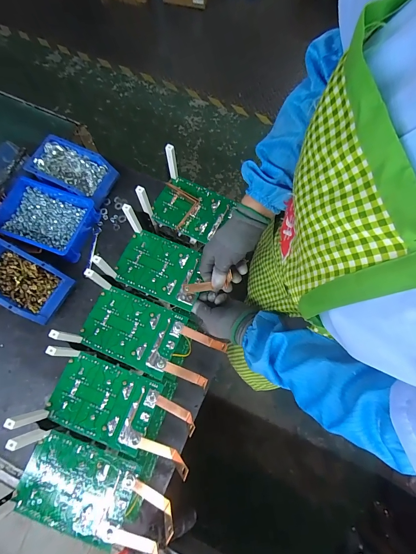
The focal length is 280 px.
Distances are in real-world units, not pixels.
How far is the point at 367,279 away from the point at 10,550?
75.4cm

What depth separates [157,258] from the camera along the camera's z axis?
1.711ft

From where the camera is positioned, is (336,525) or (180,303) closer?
(180,303)

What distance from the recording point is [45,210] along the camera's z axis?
667 mm

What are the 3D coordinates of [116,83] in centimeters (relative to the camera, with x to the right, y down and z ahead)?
(-56.5, -119.5, 170.2)

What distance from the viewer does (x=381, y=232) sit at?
0.606ft

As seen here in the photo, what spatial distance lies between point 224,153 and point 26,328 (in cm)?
139.3

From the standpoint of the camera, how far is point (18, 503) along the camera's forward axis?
403 millimetres

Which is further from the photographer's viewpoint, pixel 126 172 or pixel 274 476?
pixel 274 476

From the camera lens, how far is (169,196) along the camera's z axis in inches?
21.91

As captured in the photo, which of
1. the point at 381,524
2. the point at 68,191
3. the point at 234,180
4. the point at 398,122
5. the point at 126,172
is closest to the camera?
the point at 398,122

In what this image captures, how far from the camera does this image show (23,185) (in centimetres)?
64.7

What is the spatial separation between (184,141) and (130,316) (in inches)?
56.90

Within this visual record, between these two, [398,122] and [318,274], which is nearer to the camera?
[398,122]

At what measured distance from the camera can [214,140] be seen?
1.61 meters

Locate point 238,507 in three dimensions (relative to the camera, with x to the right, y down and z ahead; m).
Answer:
(0.111, 0.854, 1.020)

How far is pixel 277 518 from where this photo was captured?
105.6 cm

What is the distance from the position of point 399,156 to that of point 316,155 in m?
0.07

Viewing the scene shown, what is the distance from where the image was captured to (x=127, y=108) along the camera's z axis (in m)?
1.64

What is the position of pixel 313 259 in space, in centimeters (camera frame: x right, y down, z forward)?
(9.4, -1.5, 24.4)

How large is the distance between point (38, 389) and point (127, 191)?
495mm

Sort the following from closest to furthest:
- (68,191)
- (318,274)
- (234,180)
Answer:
(318,274) < (68,191) < (234,180)

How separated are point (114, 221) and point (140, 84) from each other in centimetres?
146.8
